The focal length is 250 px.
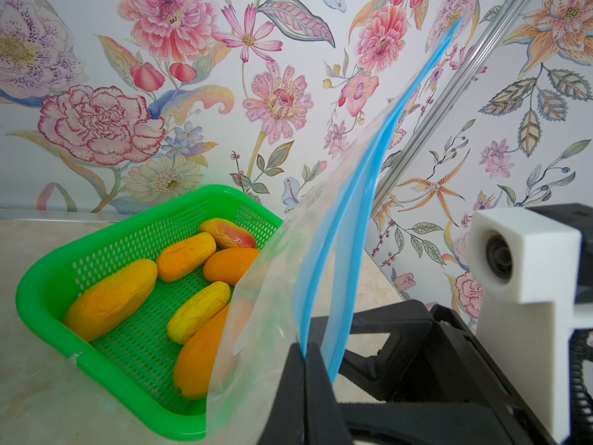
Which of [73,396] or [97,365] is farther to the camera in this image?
[73,396]

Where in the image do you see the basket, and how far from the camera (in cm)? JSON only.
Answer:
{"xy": [30, 300], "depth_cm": 24.8}

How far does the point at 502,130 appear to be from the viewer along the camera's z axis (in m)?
0.621

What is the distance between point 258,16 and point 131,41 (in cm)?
19.1

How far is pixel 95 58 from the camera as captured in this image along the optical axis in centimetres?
35.0

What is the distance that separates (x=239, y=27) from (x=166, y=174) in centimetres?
28.4

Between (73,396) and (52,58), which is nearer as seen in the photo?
(73,396)

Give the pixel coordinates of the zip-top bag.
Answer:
(261, 300)

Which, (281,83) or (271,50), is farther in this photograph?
(281,83)

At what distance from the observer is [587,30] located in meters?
0.505

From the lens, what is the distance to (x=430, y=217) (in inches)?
29.73

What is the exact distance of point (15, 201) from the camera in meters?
0.421

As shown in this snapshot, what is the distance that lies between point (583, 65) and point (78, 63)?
0.943m

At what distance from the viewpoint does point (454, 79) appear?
2.263ft

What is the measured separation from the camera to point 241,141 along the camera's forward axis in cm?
53.0

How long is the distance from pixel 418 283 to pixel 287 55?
0.698 m

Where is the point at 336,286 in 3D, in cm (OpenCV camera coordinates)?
(1.3, 2.0, 8.1)

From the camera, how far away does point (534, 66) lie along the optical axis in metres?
0.573

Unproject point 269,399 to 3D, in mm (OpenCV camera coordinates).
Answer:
(-8, 53, 82)
